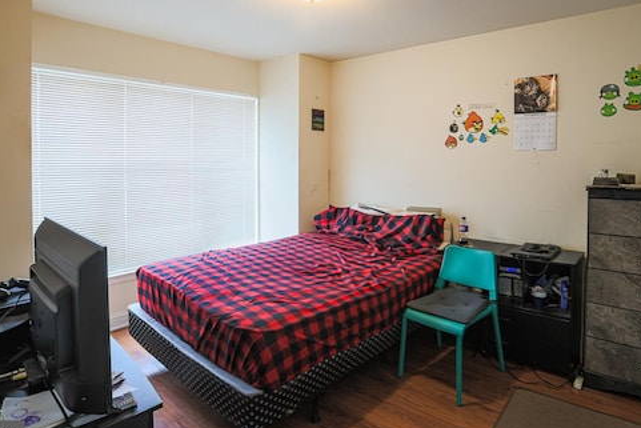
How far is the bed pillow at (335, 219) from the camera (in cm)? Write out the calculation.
Opposite edges: (313, 219), (351, 219)
True size ~ 39.3 cm
Size in pixels = 351 - 313 = 38 px
Focal length ~ 400 px
Depth = focal length * true size / size in pixels = 400 * 39.3 / 38 = 413.7 cm
